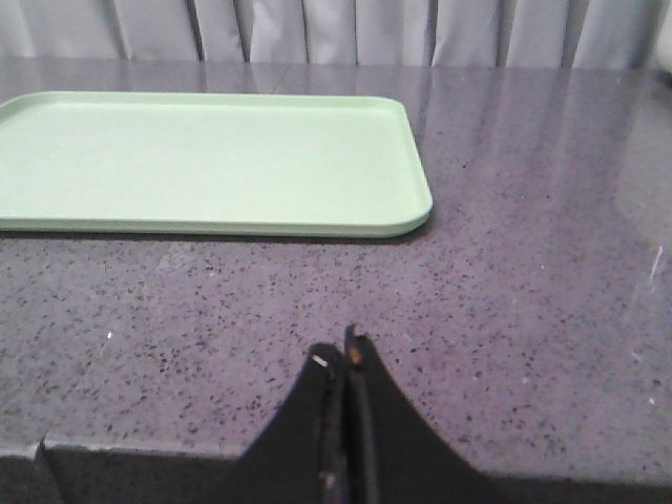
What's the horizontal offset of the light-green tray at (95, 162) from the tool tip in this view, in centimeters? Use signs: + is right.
-19
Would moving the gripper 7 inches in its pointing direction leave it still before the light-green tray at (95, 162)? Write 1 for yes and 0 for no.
1
